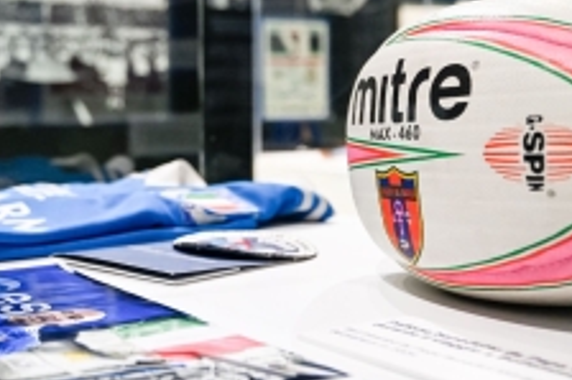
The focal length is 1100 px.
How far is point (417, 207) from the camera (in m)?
0.677
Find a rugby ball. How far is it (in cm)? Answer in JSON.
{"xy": [568, 146], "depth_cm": 61.3}
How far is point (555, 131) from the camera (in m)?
0.618
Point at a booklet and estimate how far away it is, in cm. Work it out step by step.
Location: (159, 263)
Edge pixels: (54, 258), (284, 261)
Size in the image = √((284 − 54)² + (261 − 258)²) = 230 px
True size ≈ 16.7 cm
Distance from the camera = focal length × true size / size in the image = 1100 × 16.7 / 230 = 79.9 cm
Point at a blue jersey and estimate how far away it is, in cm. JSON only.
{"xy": [47, 215], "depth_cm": 91.0}
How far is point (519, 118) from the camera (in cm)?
63.2
